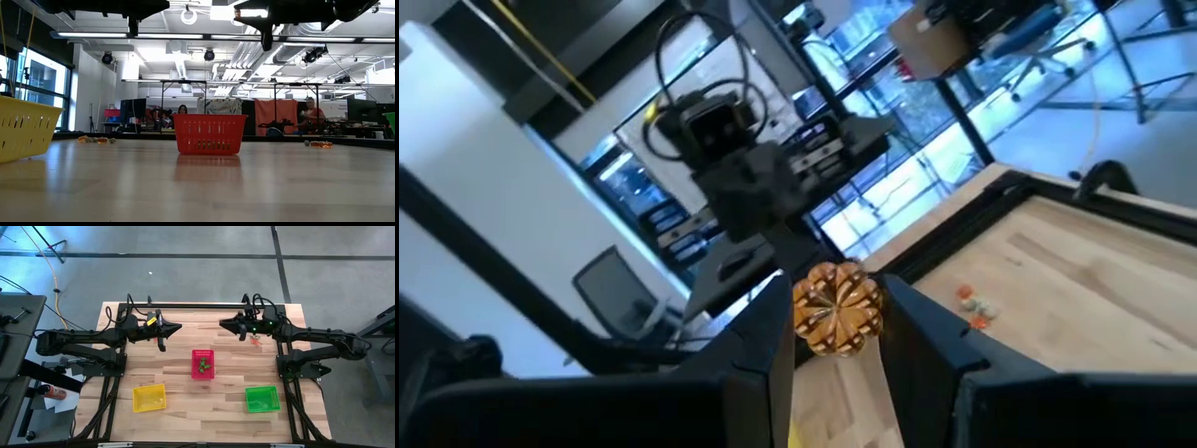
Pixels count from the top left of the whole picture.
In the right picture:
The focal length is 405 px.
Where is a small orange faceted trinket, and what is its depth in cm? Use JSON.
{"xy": [835, 307], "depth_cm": 9.8}
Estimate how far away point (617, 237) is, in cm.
346.3
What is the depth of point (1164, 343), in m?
0.347
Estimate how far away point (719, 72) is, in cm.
304.1
